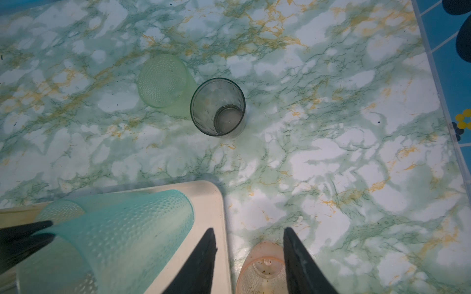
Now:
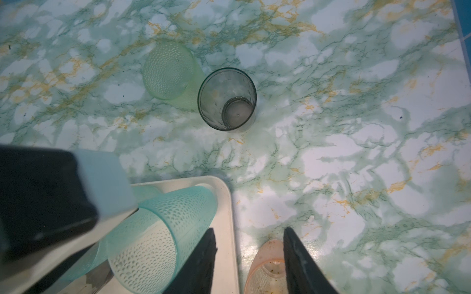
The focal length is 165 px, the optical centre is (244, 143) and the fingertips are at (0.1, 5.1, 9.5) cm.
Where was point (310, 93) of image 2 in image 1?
[296, 101]
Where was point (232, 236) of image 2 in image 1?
[224, 239]
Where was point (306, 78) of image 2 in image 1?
[292, 87]
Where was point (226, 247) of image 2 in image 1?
[220, 250]
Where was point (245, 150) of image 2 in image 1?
[236, 155]
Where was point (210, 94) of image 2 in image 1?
[203, 102]
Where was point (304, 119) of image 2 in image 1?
[292, 125]
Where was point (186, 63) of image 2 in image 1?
[179, 73]
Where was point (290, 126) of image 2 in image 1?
[278, 131]
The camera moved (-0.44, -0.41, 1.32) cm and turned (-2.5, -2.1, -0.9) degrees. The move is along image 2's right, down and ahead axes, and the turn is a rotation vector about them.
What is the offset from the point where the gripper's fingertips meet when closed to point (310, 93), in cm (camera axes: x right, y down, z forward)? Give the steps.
Same point in image 1: (296, 101)
Lens distortion: small
Corrected for the turn = (296, 101) rotated by (2.5, 2.1, 0.9) degrees = (304, 94)
Parallax in x = 304 - 310 = -6 px, too small to triangulate
Depth: about 26.4 cm
Right of the camera: about 10.5 cm
Down from the camera: about -7.4 cm
From the fingertips = (right, down, depth) - fingertips = (10.5, -7.4, 26.4) - (0.1, 5.1, 9.5) = (10.4, -12.5, 16.9) cm
Between the fingers? no
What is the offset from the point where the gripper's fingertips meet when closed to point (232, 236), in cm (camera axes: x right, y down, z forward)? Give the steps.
Same point in image 1: (224, 239)
Lens distortion: small
Corrected for the turn = (224, 239) rotated by (2.5, 2.1, 0.9) degrees = (229, 229)
Parallax in y = 229 - 236 = -7 px, too small to triangulate
Depth: about 25.0 cm
Right of the camera: about -1.8 cm
Down from the camera: about 13.2 cm
From the fingertips = (right, down, depth) - fingertips = (-1.8, 13.2, 25.0) - (0.1, 5.1, 9.5) = (-1.9, 8.1, 15.5) cm
Between the fingers? no
